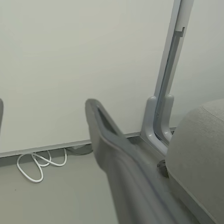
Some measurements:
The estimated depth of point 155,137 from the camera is 97.5 cm.
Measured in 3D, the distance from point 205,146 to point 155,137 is 35.9 cm.
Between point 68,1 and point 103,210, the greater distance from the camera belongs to point 103,210.
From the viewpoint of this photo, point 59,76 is 69.5 cm away.
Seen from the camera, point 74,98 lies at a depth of 76.3 cm.
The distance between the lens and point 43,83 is 68.0 cm.
